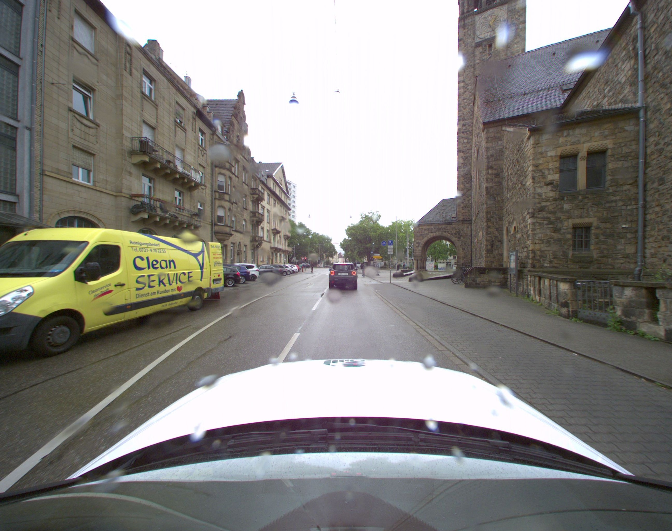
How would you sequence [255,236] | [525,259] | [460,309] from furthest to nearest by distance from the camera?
1. [255,236]
2. [525,259]
3. [460,309]

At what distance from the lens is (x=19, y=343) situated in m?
4.00

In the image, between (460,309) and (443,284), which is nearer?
(460,309)

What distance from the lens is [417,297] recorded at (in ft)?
37.0

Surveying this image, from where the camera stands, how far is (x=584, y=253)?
9.60 m

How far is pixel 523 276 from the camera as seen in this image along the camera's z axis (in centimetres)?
1087

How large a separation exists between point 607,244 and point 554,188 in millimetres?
2702

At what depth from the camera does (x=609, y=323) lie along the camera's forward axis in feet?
18.1

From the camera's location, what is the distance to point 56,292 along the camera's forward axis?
4441mm

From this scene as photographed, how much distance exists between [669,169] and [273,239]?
51070mm

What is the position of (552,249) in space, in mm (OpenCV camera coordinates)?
(8402, -577, 9959)

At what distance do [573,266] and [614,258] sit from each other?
1168mm

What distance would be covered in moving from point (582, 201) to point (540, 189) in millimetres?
1432

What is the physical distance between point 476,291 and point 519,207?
14.8ft

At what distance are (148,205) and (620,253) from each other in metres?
24.1

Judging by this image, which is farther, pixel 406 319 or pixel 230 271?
pixel 230 271

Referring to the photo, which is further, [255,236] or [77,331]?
[255,236]

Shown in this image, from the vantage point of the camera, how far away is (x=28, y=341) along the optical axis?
4081 mm

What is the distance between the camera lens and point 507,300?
31.0ft

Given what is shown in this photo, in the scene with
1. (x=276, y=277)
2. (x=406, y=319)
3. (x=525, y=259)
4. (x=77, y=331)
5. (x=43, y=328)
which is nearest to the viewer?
(x=43, y=328)

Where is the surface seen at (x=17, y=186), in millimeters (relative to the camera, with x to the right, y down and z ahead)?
(-14251, -3353, 11079)

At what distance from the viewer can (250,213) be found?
3817 centimetres

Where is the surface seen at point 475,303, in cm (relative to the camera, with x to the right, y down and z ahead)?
(494, 143, 922)
